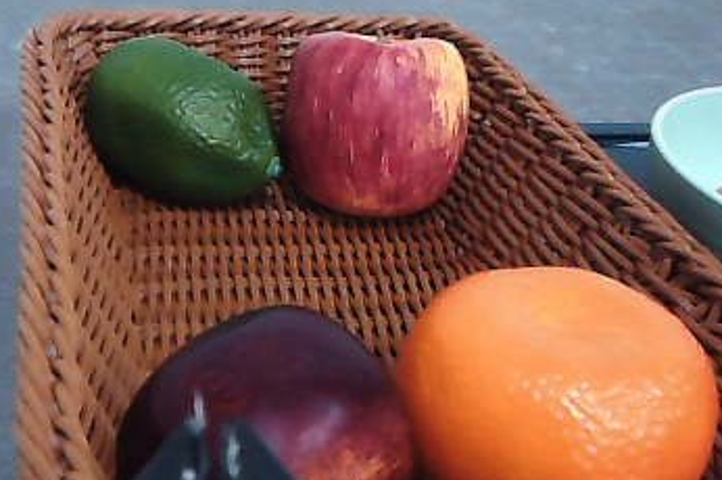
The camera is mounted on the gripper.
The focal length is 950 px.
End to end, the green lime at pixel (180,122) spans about 82mm.
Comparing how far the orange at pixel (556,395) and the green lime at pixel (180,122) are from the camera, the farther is the green lime.
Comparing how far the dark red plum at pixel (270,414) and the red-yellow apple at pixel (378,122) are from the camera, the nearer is the dark red plum.
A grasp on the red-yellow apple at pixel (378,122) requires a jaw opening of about 67mm.
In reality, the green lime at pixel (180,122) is 57mm wide.
